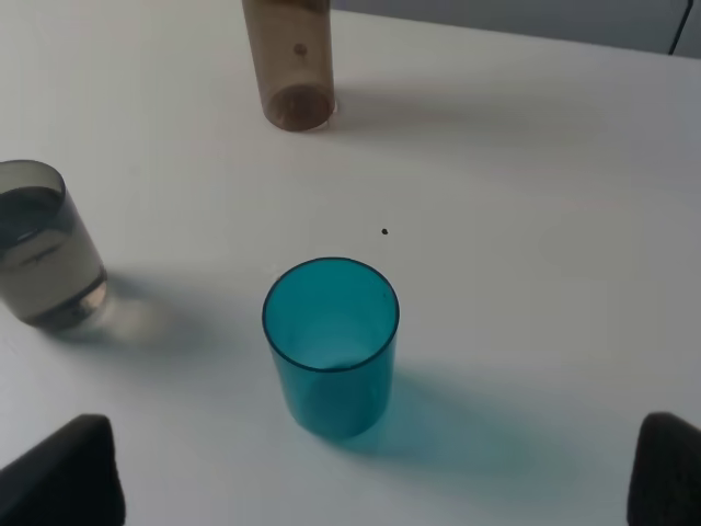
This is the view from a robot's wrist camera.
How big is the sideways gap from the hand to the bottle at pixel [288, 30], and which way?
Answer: That's 3.7 cm left.
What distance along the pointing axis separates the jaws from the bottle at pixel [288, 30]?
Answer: The bottle at pixel [288, 30]: 43.2 cm.
